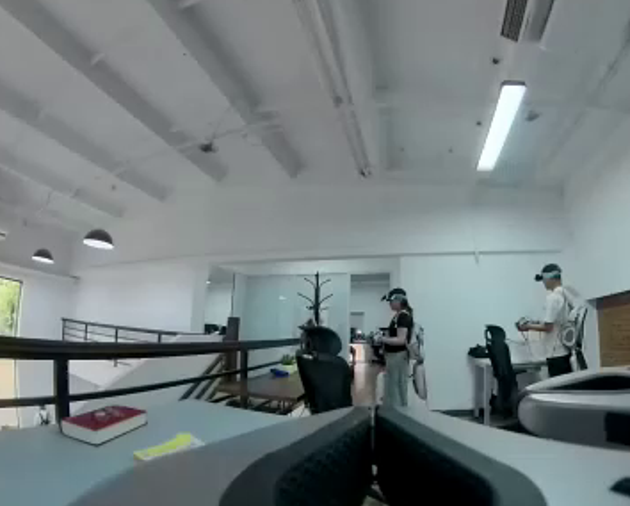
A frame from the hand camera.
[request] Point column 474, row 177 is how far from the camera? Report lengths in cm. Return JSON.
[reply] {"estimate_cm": 350.3}
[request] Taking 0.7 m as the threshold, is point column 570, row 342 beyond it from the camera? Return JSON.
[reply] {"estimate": true}
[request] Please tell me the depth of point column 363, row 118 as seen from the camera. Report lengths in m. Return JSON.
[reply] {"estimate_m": 2.920}
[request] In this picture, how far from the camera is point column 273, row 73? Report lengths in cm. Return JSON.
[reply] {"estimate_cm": 271.4}
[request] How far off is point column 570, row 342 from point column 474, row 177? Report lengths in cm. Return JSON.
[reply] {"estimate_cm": 276.1}
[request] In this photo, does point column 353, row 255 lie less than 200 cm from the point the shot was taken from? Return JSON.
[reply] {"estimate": false}
